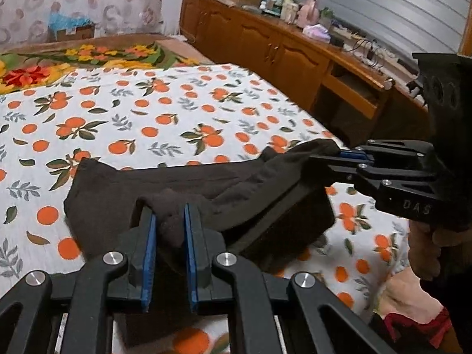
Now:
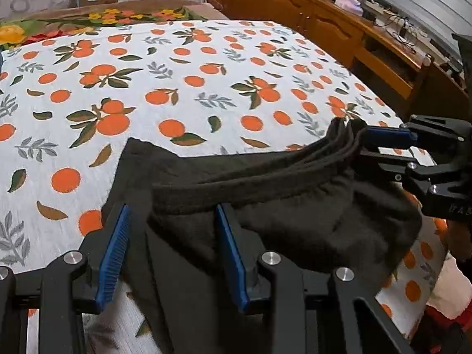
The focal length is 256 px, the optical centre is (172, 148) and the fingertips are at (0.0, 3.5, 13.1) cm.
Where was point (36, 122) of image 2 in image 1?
[22, 168]
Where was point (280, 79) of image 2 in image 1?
[227, 125]
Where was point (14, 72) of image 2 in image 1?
[1, 121]
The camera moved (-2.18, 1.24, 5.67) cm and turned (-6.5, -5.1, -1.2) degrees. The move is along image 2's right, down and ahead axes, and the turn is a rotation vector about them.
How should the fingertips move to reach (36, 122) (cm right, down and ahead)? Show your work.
Match in image 1: (22, 168)
Lens distortion: too large to triangulate
Depth ≈ 19.4 cm
Right of the camera ≈ -11.5 cm
Down from the camera ≈ -2.2 cm
Offset = (right, down, depth) − fingertips = (-11.5, -2.2, 19.4) − (0.0, 3.5, 13.1) = (-11.5, -5.7, 6.3) cm
If I closed now, would that point be between the fingertips? no
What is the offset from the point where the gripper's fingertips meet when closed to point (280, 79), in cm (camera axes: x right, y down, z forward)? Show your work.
Match in image 1: (227, 125)
Lens distortion: too large to triangulate
Depth ≈ 27.5 cm
Right of the camera ≈ 12.9 cm
Down from the camera ≈ -8.2 cm
Offset = (right, down, depth) − fingertips = (12.9, -8.2, 27.5) − (0.0, 3.5, 13.1) = (12.9, -11.7, 14.4) cm
If I closed now, would that point be between the fingertips? no
